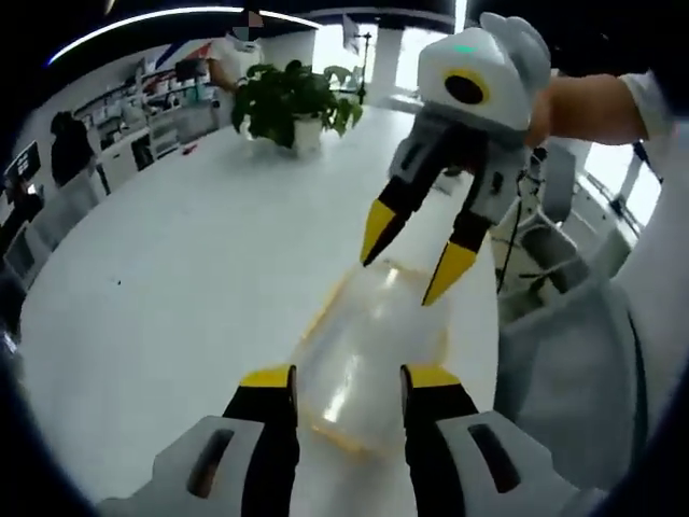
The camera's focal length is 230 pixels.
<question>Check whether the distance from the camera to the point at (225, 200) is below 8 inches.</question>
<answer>nope</answer>
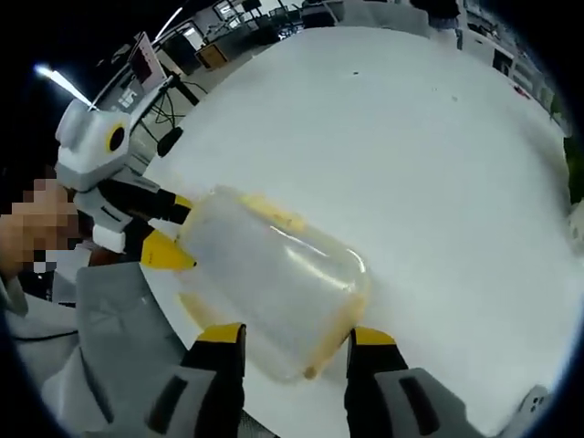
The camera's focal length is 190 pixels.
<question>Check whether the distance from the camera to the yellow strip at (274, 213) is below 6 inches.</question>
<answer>nope</answer>
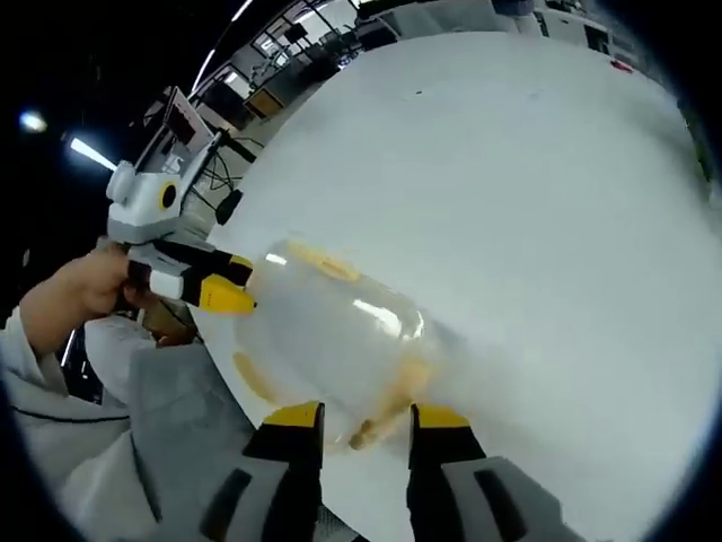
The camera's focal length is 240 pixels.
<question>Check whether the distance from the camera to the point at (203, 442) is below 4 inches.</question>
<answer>nope</answer>
